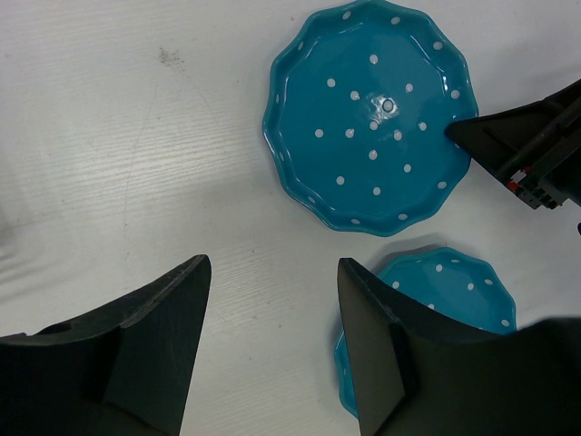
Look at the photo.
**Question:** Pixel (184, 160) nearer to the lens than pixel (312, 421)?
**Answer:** Yes

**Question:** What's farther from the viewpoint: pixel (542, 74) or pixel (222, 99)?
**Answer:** Pixel (542, 74)

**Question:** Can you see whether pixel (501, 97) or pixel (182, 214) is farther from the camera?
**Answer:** Pixel (501, 97)

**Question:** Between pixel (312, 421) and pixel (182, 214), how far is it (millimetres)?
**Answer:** 236 mm

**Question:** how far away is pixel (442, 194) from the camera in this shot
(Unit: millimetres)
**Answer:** 323 mm

